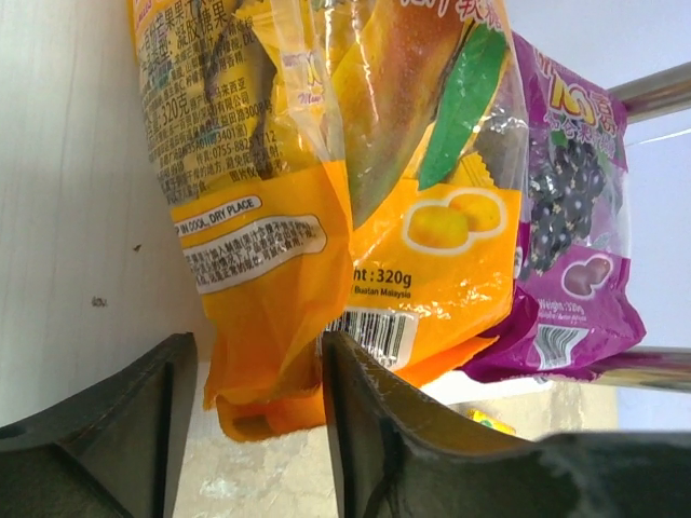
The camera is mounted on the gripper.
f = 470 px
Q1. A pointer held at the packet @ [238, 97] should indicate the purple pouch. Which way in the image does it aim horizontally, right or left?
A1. right

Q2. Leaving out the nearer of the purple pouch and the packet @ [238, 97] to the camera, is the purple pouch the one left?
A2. yes

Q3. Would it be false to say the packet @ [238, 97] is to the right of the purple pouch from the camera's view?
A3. yes

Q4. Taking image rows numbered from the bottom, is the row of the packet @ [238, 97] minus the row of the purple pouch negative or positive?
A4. positive

